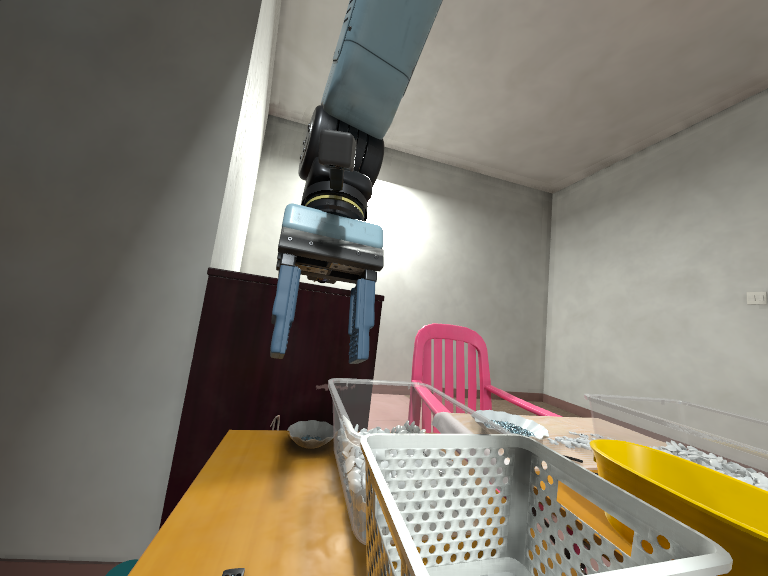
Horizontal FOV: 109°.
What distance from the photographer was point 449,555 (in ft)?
0.862

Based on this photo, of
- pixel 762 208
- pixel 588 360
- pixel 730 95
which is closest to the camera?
pixel 762 208

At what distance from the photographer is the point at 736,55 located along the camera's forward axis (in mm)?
1748

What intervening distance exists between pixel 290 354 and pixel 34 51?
3.696 ft

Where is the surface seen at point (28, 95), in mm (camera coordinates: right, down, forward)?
(-990, -536, 758)

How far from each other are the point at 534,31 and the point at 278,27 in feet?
5.654

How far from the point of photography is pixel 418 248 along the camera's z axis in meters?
3.085

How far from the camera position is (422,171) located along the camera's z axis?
3180mm

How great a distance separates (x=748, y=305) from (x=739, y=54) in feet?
5.369

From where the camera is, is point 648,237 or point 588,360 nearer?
point 648,237

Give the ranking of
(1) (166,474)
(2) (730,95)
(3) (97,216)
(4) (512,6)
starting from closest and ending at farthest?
(1) (166,474) < (3) (97,216) < (4) (512,6) < (2) (730,95)

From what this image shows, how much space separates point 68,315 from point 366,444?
0.939m

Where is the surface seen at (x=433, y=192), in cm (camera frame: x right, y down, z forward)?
(58.1, -112.1, 319.4)

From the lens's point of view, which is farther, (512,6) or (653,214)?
(653,214)

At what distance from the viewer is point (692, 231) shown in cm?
221.4

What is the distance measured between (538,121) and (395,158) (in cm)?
142.1

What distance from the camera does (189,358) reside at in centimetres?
73.2

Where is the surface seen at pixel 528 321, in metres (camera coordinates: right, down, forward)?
(1.796, 0.416, 3.383)

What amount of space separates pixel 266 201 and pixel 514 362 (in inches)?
130.24

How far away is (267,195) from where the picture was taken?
2.713 meters

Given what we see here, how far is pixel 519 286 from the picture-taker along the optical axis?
339.2 cm

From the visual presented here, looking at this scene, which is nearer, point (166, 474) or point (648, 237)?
point (166, 474)

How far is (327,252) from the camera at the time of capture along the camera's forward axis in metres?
0.241
